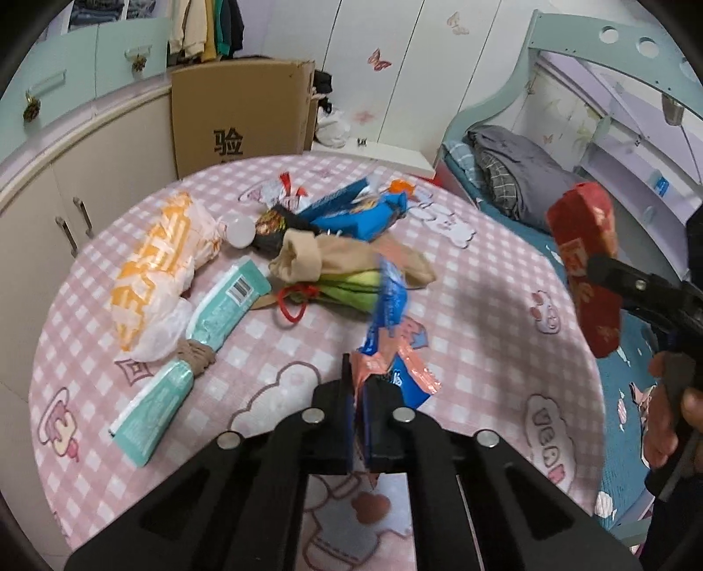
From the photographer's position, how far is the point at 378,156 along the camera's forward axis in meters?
1.236

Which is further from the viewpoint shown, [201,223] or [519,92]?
[519,92]

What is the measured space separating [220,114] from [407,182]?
27.75 inches

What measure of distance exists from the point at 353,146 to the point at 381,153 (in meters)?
0.153

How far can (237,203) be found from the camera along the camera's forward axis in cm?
25.4

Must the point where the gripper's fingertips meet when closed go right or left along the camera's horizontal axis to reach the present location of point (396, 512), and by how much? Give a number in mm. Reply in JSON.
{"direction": "right", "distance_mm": 24}

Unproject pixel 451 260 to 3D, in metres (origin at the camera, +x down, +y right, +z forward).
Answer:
(-0.033, 0.099, 0.261)

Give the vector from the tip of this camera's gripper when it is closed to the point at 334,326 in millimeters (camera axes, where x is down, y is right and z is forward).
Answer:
(-12, -13, 54)

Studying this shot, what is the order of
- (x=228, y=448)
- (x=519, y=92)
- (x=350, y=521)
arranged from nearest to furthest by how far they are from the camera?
(x=228, y=448), (x=350, y=521), (x=519, y=92)

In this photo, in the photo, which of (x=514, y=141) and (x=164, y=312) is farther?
(x=514, y=141)

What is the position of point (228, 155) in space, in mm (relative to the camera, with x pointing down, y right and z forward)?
(-463, -422, 751)

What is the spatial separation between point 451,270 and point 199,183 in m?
0.302

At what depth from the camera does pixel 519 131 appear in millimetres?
1263

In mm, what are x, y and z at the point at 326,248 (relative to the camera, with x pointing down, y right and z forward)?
(-28, -17, 167)

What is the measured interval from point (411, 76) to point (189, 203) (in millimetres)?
1501

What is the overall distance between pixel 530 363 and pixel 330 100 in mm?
1520

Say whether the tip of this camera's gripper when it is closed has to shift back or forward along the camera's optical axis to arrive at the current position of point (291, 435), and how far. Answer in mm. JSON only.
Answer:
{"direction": "back", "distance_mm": 61}

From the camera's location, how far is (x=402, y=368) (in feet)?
0.382

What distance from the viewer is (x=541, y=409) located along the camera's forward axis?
0.548 ft

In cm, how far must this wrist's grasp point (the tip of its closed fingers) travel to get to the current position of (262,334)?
7.2

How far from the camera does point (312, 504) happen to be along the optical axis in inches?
4.27

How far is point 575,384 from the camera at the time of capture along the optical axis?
18.7 centimetres

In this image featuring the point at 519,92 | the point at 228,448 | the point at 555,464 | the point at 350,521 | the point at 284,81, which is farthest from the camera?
the point at 519,92

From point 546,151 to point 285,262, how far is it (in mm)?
2059

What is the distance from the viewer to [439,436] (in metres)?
0.068

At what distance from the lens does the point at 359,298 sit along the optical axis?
180mm

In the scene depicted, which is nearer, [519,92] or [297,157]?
[297,157]
